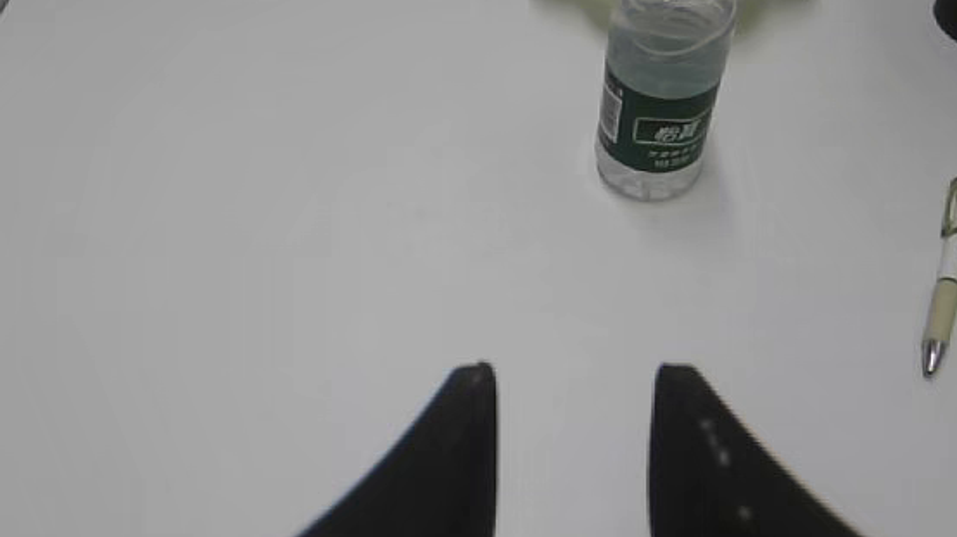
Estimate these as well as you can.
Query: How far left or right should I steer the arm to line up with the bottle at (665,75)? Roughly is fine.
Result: Right 47 millimetres
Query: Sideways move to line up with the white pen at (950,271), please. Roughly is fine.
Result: Right 187 millimetres
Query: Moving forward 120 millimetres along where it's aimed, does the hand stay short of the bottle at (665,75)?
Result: Yes
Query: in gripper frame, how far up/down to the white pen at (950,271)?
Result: Down 105 millimetres
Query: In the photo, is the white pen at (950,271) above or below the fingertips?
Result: Above
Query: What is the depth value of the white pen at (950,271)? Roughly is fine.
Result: 413 millimetres
